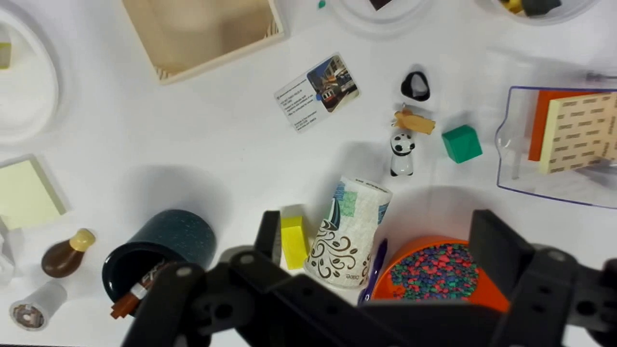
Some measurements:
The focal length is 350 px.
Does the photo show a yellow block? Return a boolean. True
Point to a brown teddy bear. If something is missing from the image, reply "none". none
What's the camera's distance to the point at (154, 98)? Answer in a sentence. The depth of the point at (154, 98) is 40.7 cm.
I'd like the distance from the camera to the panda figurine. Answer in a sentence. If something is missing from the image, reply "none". The image puts the panda figurine at a depth of 40.8 cm.
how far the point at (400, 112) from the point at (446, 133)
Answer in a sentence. Measured point to point, the point at (400, 112) and the point at (446, 133) are 6.2 cm apart.
